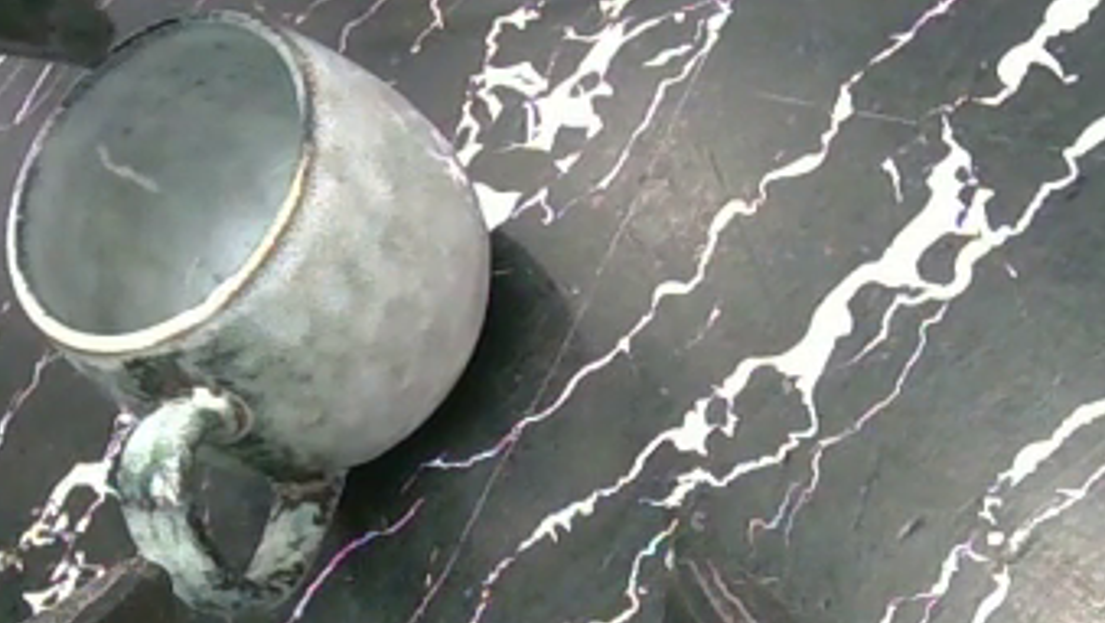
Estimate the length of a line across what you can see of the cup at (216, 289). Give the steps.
Actual size ≈ 10.3 cm
Edge pixels: (36, 148), (404, 435)
Size in the image = √((404 - 36)² + (435 - 148)²) = 467 px
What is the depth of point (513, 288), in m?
0.323
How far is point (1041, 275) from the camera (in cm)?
26.5
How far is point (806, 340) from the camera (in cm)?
28.4
